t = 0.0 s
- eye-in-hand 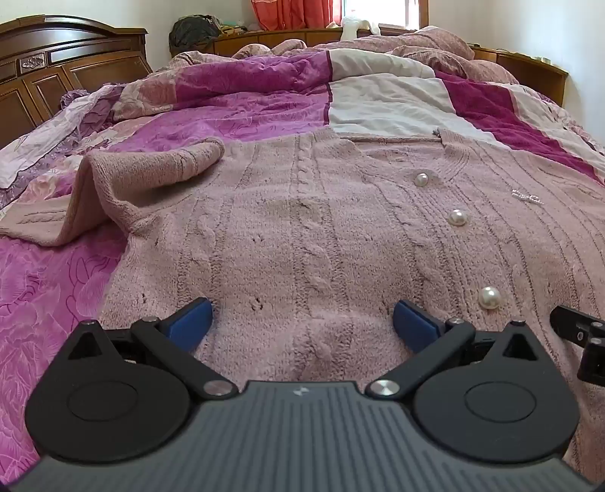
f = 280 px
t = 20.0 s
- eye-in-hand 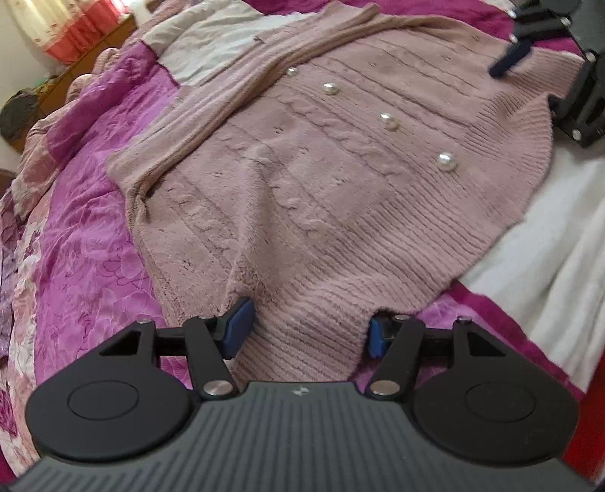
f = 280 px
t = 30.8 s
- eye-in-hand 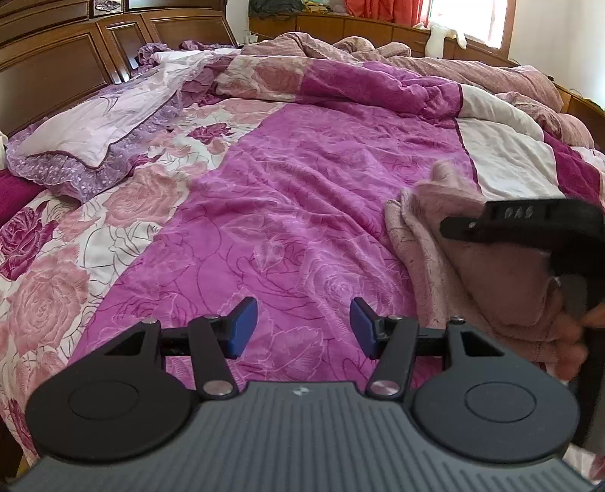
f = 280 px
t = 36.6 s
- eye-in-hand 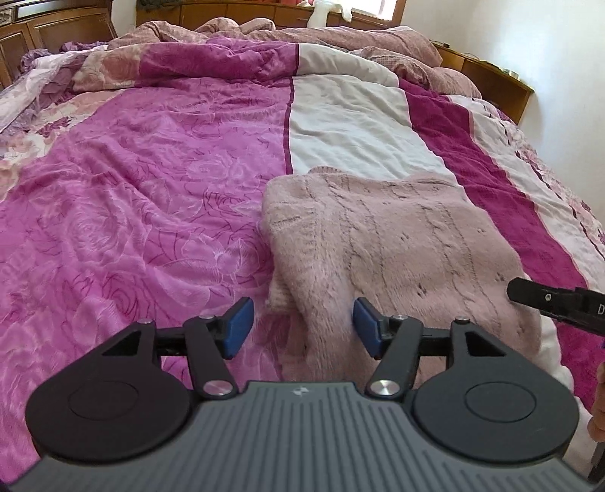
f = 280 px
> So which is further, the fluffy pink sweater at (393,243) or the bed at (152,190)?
The bed.
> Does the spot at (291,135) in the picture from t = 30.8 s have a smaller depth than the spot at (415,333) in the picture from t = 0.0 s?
No.
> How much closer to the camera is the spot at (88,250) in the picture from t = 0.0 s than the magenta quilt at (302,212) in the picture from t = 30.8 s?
14.1 cm.
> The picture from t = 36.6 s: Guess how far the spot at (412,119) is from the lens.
59.0 cm.
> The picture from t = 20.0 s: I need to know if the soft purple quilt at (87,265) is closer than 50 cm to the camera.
Yes.
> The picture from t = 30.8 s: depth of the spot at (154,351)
7.1 cm.
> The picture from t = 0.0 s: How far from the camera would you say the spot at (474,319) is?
12.2 cm.
